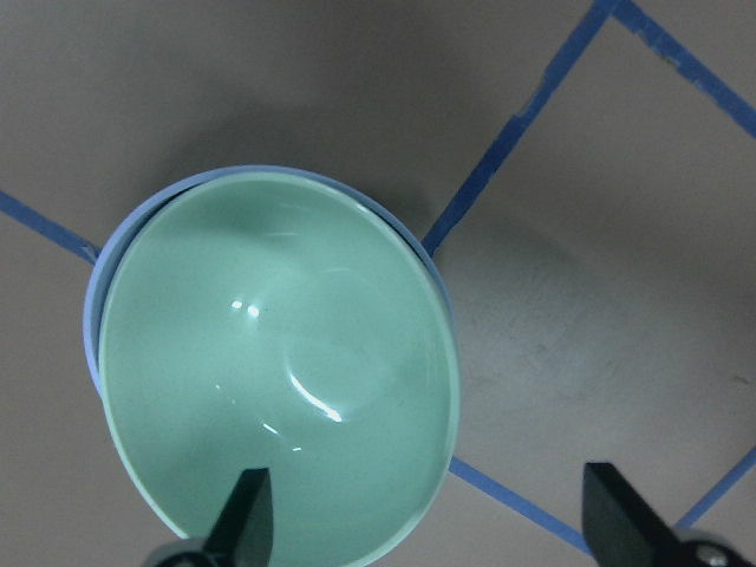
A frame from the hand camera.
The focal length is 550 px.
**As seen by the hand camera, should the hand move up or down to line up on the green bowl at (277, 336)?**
up

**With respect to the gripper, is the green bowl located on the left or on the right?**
left

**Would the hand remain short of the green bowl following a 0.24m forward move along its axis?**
no

